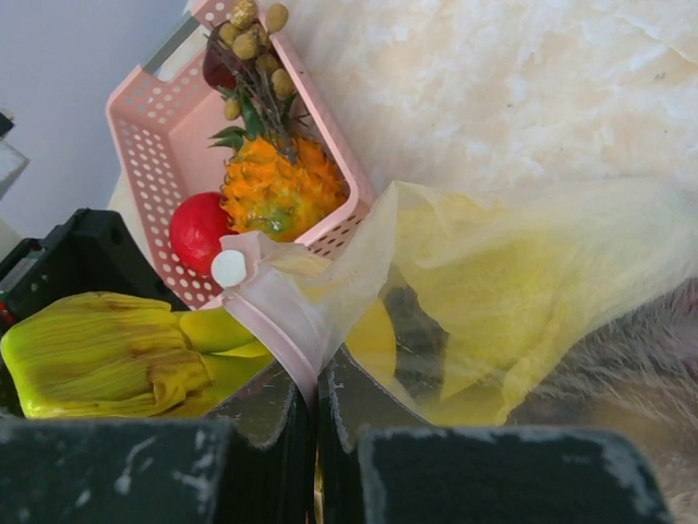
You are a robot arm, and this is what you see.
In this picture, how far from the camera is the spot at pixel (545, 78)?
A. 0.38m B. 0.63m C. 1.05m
A
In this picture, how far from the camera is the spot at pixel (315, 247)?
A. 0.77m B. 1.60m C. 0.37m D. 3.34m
C
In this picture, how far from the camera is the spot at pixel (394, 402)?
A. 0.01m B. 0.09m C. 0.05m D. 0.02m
B
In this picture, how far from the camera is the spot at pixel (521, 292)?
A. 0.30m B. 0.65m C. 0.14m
A
